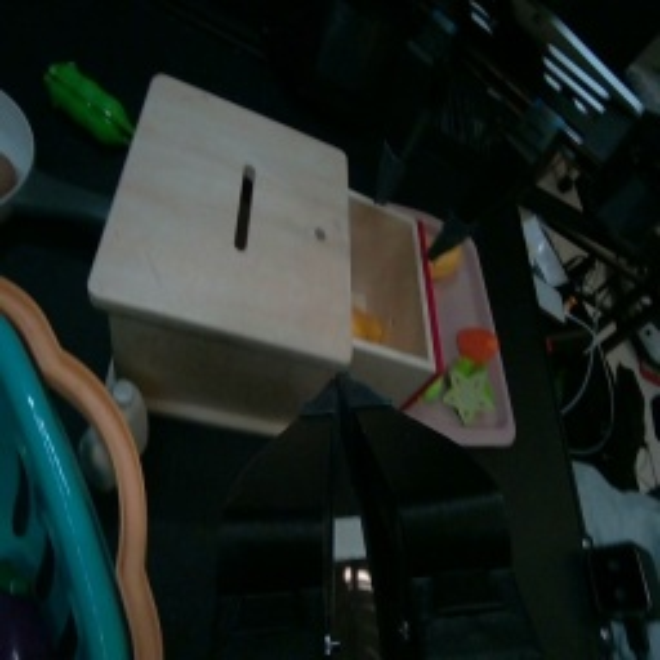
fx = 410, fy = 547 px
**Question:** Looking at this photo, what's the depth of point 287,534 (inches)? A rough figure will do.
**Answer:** 3 inches

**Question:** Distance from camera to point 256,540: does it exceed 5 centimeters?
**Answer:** yes

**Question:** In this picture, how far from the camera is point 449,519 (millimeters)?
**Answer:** 72 millimeters

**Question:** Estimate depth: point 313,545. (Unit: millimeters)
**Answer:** 70 millimeters

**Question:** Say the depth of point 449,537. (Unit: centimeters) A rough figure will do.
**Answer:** 7 centimeters

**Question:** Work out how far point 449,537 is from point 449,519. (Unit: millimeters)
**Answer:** 2 millimeters

